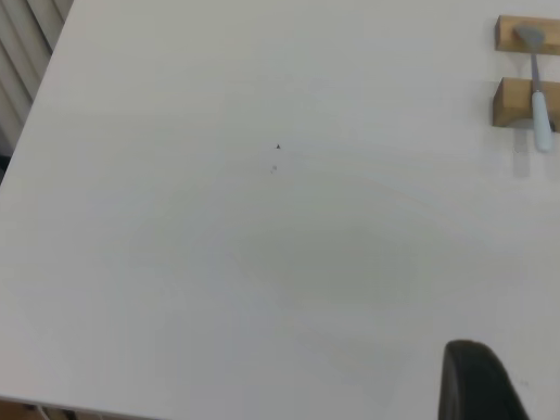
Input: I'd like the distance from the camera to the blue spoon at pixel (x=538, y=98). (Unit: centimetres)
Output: 52.9 cm.
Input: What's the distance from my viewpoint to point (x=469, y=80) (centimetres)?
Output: 58.6 cm.
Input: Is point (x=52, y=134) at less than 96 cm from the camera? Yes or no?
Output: Yes.
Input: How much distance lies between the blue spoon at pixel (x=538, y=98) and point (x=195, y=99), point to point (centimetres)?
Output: 28.5 cm.
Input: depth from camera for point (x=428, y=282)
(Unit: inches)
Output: 19.5 in.
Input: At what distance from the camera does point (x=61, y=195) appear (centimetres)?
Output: 54.9 cm.
